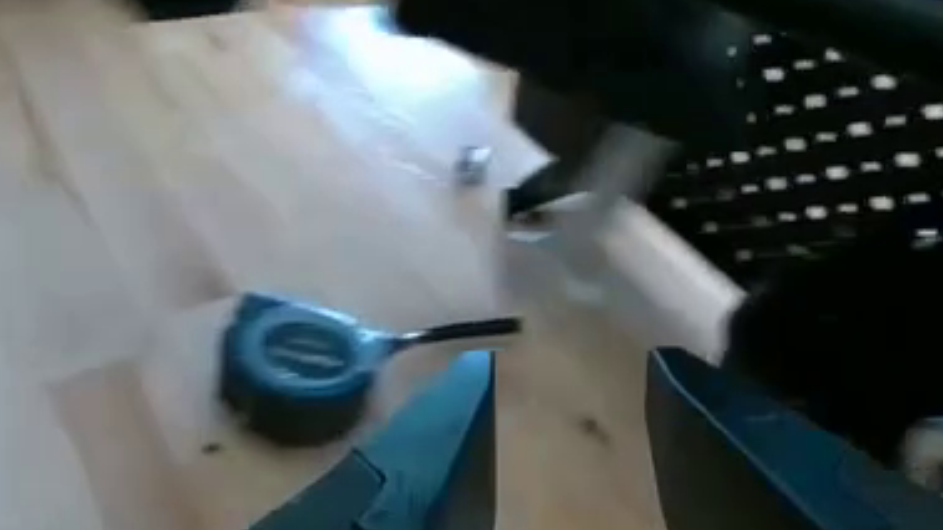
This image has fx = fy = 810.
How far does the arm still need to advance before the fingertips are even with the tape measure? Round it.
19 centimeters

Would lining up on the tape measure mean heading right?
nope

